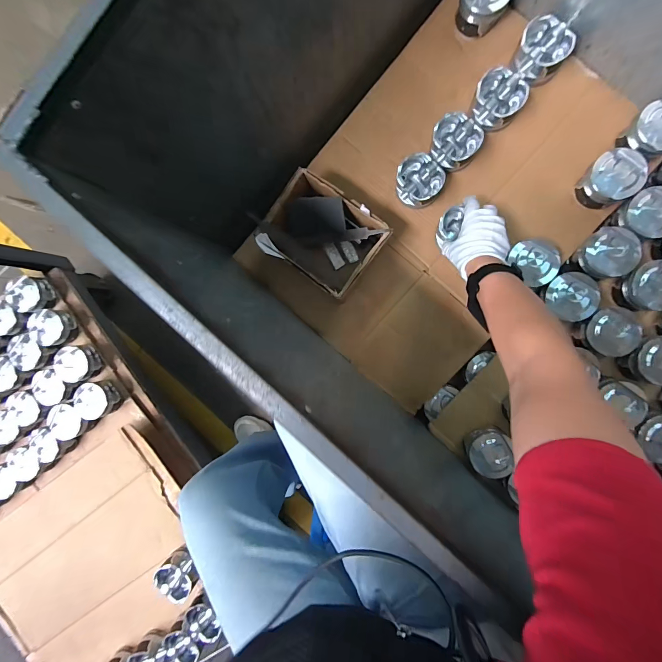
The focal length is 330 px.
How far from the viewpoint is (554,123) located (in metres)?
0.60

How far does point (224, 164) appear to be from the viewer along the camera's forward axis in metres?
0.48

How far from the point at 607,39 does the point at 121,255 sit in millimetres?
809

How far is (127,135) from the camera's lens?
346mm

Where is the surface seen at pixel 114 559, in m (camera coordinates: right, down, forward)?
(-0.515, 0.544, 0.777)

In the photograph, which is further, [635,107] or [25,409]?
[25,409]

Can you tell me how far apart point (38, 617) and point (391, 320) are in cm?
111.4

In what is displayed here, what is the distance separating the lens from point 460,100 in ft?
2.08

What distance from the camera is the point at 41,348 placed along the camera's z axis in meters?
0.78

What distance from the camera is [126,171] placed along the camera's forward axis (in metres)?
0.36

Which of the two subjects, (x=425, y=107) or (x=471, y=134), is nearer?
(x=471, y=134)

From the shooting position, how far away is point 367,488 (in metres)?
0.27

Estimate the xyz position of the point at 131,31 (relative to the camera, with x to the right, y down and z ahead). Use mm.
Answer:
(-178, -267, 291)

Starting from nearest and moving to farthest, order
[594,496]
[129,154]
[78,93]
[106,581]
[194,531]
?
1. [594,496]
2. [78,93]
3. [129,154]
4. [194,531]
5. [106,581]

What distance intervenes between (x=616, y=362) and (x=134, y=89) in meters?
0.83

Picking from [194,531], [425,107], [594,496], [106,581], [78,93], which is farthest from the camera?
[106,581]

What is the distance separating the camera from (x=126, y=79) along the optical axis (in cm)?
31.7

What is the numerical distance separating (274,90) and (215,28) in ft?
0.46

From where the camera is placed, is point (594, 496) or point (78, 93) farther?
point (78, 93)

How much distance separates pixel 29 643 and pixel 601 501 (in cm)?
127.7

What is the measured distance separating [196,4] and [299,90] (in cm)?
22.1

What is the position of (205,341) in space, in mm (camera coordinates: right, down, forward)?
(-107, 9, 277)

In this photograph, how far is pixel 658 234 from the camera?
21.59 inches
